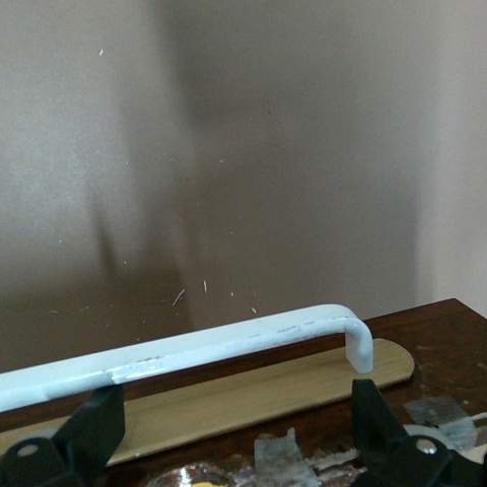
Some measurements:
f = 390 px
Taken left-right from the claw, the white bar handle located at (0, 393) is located 7.8 centimetres left.
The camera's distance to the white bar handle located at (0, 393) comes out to 13.0 centimetres.
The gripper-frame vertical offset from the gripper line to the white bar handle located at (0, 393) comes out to 1.7 centimetres up.
